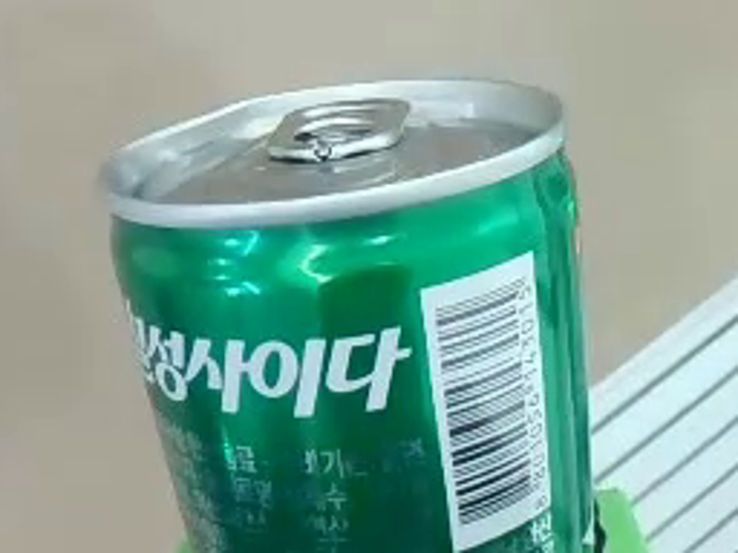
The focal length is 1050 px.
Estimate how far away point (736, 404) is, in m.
0.625
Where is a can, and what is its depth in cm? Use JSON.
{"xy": [350, 257], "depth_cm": 9.5}
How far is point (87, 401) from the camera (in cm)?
37.0
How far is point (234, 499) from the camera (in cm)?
10.7
